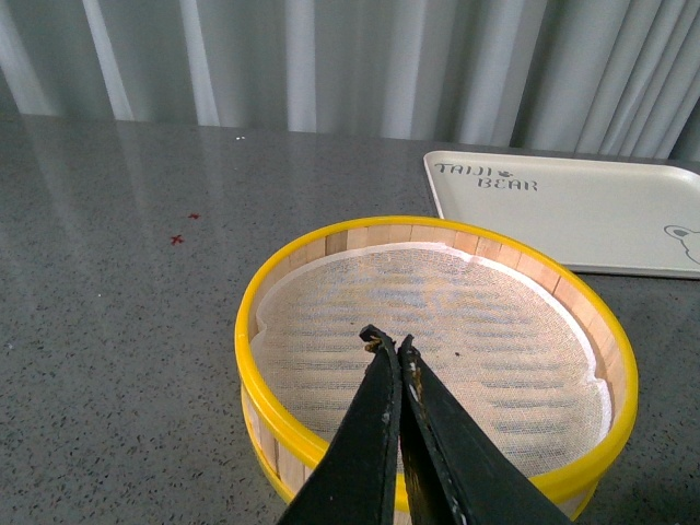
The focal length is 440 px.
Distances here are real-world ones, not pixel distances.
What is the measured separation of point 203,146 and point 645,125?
2.198ft

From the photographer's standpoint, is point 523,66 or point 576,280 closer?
point 576,280

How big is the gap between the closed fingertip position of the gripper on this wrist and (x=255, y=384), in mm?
118

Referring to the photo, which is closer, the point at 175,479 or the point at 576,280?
the point at 175,479

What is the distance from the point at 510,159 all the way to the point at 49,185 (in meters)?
0.599

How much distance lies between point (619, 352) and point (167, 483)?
25.1 centimetres

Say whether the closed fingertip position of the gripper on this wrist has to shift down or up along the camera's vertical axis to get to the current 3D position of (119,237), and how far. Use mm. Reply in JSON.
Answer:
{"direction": "up", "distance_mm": 52}

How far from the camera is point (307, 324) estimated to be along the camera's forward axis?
0.952ft

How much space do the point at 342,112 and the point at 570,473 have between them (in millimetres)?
620

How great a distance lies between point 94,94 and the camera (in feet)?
2.285

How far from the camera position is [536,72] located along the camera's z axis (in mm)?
651

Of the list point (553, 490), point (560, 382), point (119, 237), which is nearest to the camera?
point (553, 490)

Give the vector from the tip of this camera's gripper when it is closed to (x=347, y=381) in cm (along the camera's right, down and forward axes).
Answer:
(-1.0, 4.4, 15.5)

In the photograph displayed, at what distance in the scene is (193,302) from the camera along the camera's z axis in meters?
0.346

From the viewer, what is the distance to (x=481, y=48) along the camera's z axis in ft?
2.049

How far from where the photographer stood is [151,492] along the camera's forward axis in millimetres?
223

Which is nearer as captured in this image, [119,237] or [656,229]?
[119,237]

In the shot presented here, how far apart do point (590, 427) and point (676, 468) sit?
0.251 ft

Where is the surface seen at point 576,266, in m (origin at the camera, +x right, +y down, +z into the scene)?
(0.211, -0.003, 0.402)

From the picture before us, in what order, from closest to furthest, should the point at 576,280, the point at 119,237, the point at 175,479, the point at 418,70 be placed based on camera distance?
the point at 175,479 → the point at 576,280 → the point at 119,237 → the point at 418,70

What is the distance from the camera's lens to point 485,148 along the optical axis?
2.248 feet

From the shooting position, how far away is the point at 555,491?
16.9cm

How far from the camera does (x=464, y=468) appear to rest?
64 mm

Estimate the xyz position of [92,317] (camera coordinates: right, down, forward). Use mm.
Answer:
(-194, 36, 326)

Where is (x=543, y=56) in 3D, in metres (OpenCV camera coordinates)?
(0.284, -0.313, 0.636)

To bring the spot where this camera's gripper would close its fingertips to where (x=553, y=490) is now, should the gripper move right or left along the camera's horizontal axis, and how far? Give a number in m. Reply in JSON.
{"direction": "right", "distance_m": 0.071}

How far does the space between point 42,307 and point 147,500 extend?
0.642 ft
